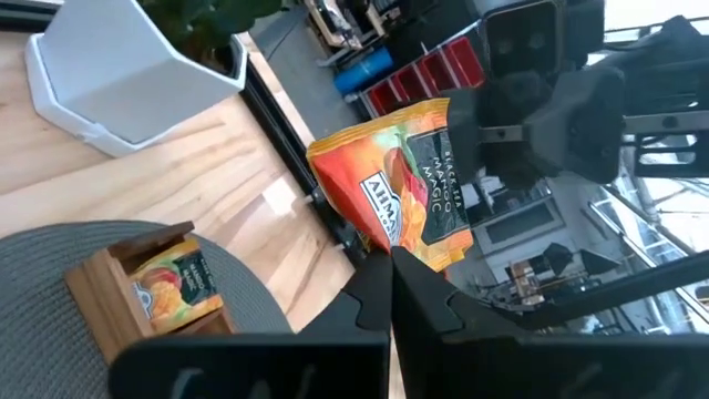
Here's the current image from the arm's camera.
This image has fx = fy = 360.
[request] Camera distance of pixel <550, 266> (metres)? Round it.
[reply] about 4.72 m
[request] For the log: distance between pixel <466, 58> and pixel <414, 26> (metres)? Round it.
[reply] about 0.71 m
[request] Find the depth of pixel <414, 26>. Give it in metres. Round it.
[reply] about 4.15 m
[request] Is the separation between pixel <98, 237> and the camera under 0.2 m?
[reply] nope
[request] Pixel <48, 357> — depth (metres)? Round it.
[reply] about 0.24 m
